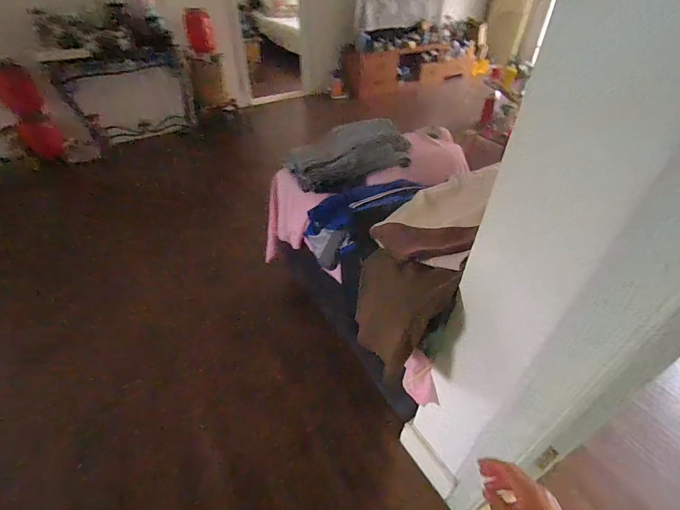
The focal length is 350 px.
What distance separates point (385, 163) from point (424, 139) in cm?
31.8

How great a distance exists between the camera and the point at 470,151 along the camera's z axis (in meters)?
2.108

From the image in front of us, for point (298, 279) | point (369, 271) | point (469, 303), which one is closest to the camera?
point (469, 303)

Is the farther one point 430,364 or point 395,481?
point 395,481

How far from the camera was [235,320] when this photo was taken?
1.175 metres

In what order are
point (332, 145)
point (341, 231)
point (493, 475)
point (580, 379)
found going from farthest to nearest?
point (332, 145)
point (341, 231)
point (580, 379)
point (493, 475)

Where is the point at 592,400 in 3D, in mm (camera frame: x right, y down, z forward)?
(430, 248, 599)

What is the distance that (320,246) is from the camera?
1240 millimetres

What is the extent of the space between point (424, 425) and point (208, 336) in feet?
2.415

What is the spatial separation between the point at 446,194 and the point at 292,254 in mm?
775

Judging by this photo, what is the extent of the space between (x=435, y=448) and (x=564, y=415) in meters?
0.586

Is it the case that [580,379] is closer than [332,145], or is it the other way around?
[580,379]

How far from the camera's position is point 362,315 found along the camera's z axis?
99.8 cm

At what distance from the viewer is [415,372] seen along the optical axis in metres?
1.035

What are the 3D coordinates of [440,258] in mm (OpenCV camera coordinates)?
(243, 9, 846)

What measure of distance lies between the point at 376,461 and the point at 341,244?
2.655ft

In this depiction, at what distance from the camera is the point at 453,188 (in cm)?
105.5

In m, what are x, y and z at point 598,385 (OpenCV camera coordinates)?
(0.430, 0.217, 0.586)

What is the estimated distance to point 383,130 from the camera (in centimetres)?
143.2

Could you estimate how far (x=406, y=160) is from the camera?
4.843 feet

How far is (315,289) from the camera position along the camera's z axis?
156.3 cm

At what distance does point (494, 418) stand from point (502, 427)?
24 mm
